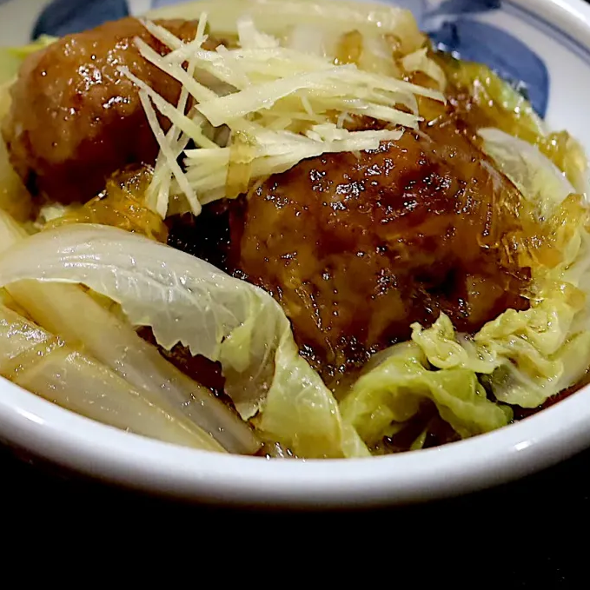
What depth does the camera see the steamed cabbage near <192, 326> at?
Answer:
258 mm
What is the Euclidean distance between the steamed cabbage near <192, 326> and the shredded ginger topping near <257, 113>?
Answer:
48 mm
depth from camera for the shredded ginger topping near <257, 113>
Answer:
278 mm
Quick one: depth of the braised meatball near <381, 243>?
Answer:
261 mm
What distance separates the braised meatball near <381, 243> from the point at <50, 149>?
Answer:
73 mm
